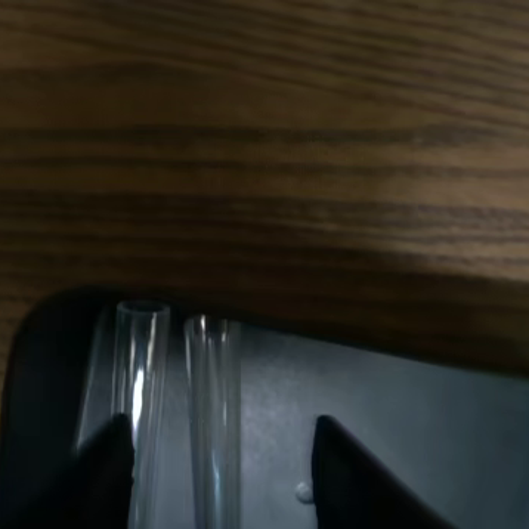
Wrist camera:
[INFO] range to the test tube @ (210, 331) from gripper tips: 6.4 cm.
